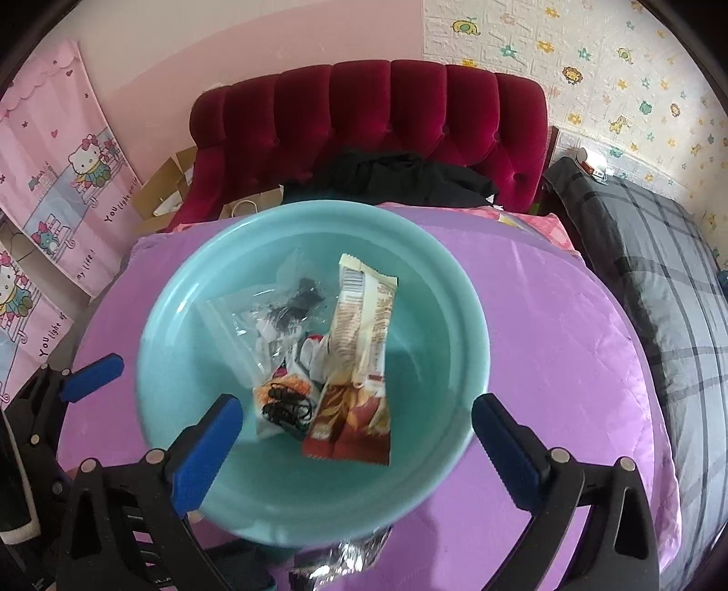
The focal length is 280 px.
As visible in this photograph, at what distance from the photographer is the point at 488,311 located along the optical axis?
0.27 meters

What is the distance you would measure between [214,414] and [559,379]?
29.0 centimetres

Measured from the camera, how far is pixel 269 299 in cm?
28.6

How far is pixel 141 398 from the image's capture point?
16.1 centimetres

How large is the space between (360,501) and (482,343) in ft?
0.40

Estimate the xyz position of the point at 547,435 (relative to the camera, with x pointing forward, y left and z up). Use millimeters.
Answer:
(201, -176, -112)

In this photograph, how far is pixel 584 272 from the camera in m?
0.28

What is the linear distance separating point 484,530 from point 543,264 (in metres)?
0.30

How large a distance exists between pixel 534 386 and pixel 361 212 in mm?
232

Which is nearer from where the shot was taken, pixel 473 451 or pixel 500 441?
pixel 500 441

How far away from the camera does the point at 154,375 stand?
181mm

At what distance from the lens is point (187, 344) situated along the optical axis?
225mm

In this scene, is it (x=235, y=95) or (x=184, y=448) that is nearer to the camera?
(x=184, y=448)

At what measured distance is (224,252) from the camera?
0.24 metres

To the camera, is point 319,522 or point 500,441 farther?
point 319,522

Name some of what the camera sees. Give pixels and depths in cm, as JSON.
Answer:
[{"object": "basin", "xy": [455, 291], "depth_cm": 19.2}]

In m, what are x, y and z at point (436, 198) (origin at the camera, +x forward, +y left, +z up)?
(0.676, -0.202, 0.308)

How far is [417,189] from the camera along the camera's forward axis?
2.176 ft
